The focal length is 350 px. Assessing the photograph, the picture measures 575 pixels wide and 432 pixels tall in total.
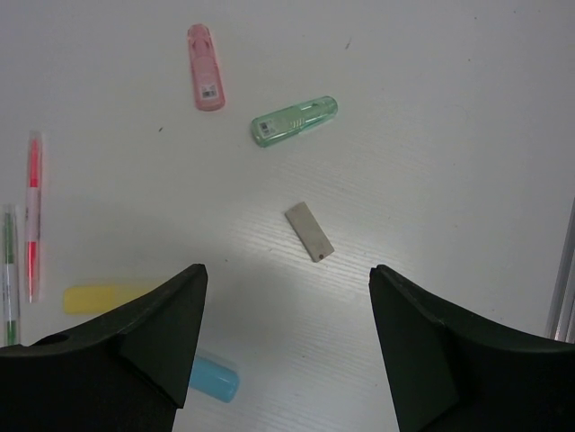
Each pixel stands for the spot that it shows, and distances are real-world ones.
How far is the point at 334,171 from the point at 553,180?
0.736 feet

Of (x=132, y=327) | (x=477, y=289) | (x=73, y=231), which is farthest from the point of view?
(x=477, y=289)

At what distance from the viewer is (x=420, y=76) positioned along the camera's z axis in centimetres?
35.4

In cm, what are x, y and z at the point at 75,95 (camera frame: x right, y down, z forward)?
(-20.4, -11.6, 32.6)

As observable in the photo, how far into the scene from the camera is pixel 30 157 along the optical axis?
1.035 ft

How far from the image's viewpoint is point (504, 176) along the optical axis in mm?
348

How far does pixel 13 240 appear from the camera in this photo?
30.5cm

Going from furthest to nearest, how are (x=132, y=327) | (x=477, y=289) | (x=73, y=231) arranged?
(x=477, y=289) > (x=73, y=231) > (x=132, y=327)

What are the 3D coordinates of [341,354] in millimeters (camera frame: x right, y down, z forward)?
(43, 120, 316)

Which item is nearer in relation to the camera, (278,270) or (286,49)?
(278,270)

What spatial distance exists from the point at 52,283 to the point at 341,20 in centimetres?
36.8

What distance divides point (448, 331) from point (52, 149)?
14.19 inches

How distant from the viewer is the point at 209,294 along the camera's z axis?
314mm

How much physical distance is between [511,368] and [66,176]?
1.180 feet

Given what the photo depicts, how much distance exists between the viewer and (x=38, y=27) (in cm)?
33.1

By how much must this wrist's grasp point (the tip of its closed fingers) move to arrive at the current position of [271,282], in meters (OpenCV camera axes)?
(-0.017, 0.034, 0.170)

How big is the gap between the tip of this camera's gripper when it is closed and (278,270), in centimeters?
17.4

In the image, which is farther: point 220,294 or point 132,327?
point 220,294

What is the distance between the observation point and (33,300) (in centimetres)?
30.1

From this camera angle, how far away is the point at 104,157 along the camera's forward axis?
12.63 inches

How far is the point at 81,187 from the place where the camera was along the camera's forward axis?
0.316m

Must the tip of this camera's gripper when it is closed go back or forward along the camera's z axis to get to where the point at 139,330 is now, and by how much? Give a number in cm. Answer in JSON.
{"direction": "back", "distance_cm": 6.5}

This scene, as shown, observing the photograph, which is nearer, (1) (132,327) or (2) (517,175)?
(1) (132,327)

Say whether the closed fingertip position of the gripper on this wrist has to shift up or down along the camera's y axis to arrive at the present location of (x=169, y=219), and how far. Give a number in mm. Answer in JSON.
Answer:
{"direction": "up", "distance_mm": 23}

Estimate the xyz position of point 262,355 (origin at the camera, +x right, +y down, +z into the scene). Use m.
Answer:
(-0.028, 0.119, 0.311)

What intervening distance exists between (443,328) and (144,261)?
28.6 cm

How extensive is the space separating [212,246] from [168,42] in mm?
201
